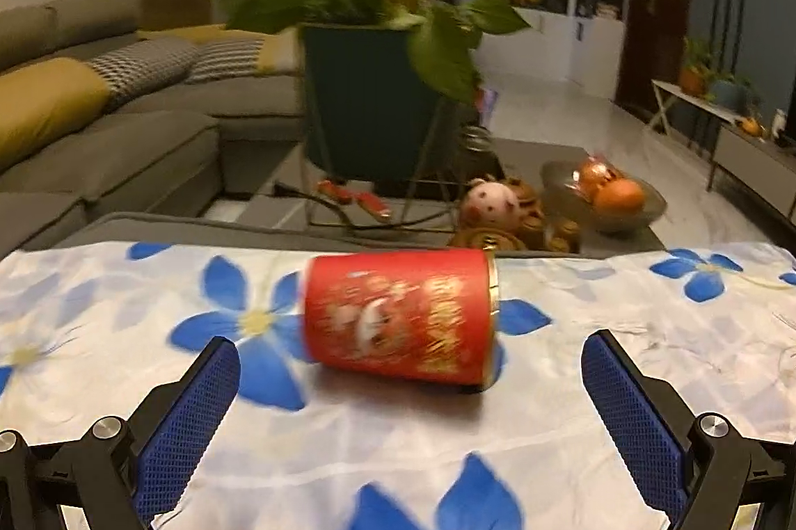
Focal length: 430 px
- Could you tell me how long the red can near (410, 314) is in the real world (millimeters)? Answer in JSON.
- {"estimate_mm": 81}
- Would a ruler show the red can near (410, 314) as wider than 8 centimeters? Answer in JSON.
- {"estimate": false}
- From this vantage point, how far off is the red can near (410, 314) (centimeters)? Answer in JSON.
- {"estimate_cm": 16.8}
